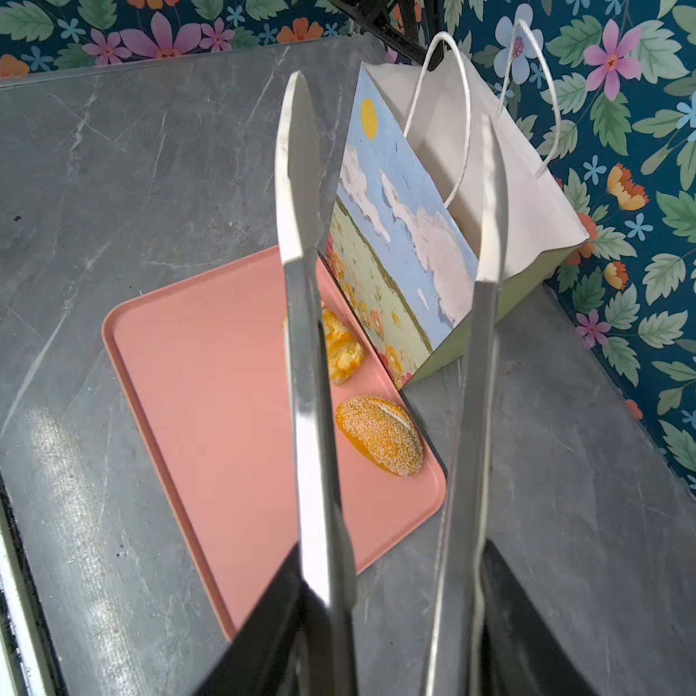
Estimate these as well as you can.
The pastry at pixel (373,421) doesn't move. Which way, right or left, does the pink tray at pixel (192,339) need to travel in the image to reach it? right
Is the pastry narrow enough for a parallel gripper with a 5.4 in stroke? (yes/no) yes
